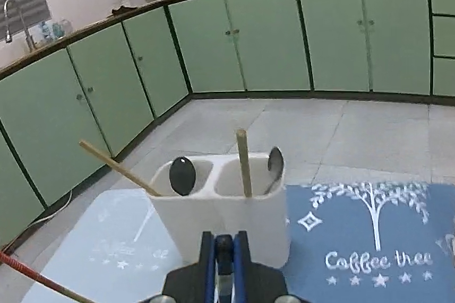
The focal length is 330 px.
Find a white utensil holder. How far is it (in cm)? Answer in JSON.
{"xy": [217, 207], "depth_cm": 32.8}
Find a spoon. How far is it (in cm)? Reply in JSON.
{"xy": [182, 171], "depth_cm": 39.0}
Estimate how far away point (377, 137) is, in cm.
144.1
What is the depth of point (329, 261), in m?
0.360
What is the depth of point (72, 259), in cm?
46.2
